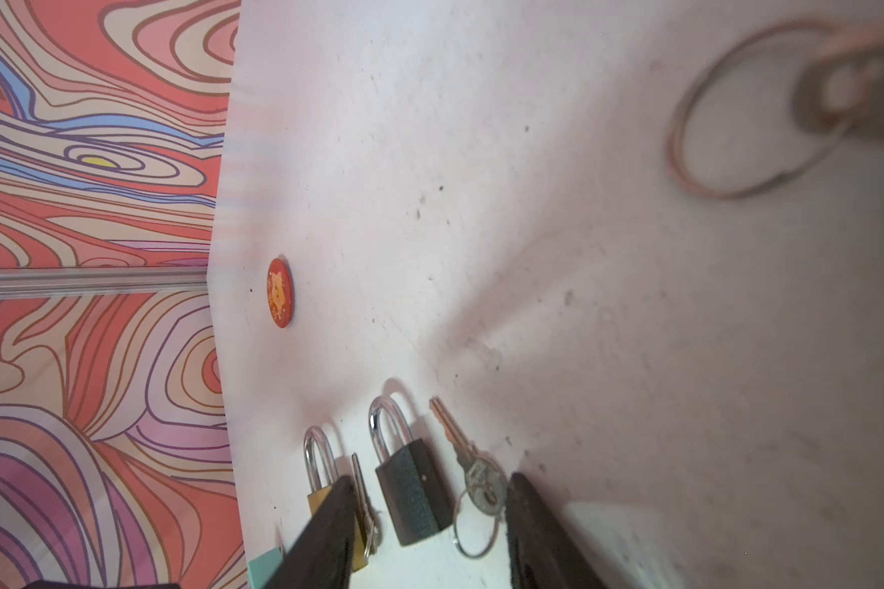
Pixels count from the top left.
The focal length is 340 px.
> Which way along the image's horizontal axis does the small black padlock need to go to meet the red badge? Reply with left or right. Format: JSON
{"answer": "left"}
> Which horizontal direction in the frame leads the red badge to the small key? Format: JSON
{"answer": "right"}
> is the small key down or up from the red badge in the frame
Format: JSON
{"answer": "down"}
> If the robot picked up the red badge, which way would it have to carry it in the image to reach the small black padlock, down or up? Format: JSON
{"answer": "down"}
